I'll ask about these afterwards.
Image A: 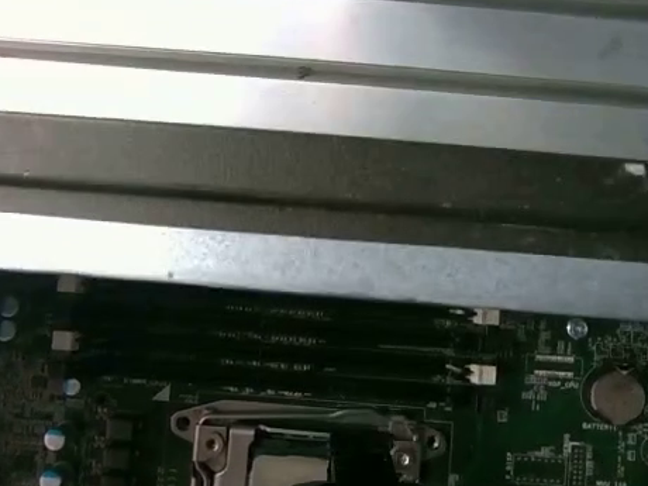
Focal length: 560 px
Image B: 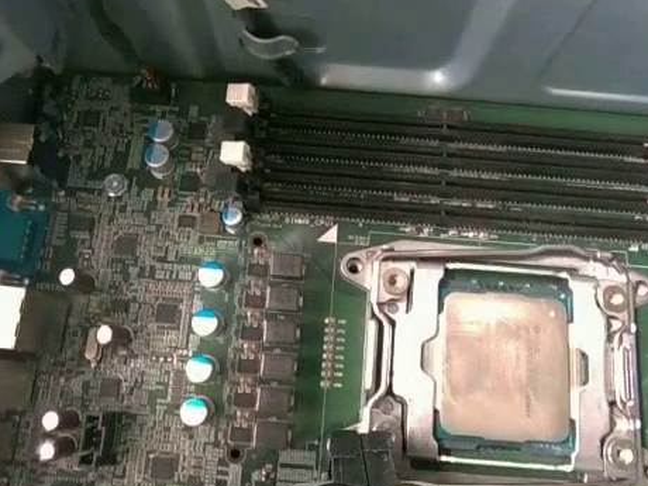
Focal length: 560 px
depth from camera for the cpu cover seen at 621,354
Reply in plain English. The cpu cover seen at 621,354 lies at roughly 171 millimetres from the camera.
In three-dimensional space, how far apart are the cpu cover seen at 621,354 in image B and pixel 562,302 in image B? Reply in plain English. The straight-line distance between the cpu cover seen at 621,354 in image B and pixel 562,302 in image B is 23 millimetres.
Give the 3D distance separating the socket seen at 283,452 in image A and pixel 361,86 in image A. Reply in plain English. The estimated distance from pixel 361,86 in image A to the socket seen at 283,452 in image A is 153 millimetres.
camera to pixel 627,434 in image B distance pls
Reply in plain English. The depth at pixel 627,434 in image B is 166 millimetres.
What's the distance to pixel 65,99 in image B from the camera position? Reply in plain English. Pixel 65,99 in image B lies at roughly 194 millimetres from the camera.
